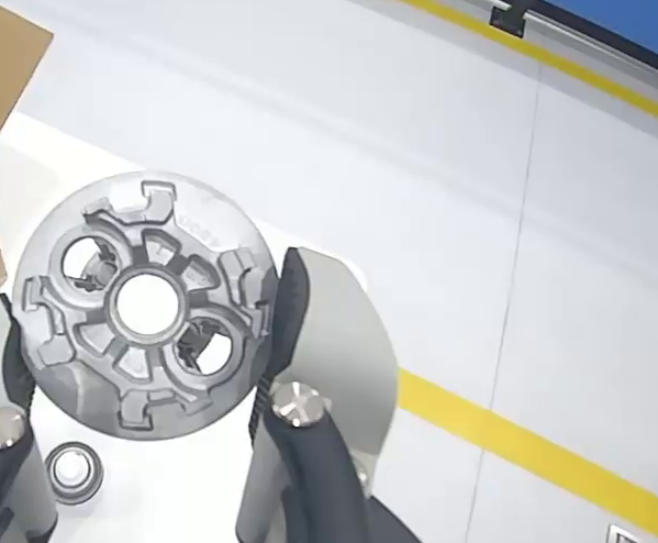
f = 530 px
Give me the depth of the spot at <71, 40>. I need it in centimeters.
About 153.1 centimeters.

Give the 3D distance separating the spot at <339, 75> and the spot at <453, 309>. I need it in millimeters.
Approximately 885 millimeters.

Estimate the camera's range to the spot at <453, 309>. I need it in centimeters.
Roughly 150.5 centimeters.

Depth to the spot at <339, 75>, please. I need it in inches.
Its depth is about 73.5 inches.

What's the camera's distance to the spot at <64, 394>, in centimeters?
Looks like 9.9 centimeters.

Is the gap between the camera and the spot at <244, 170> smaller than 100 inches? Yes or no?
yes

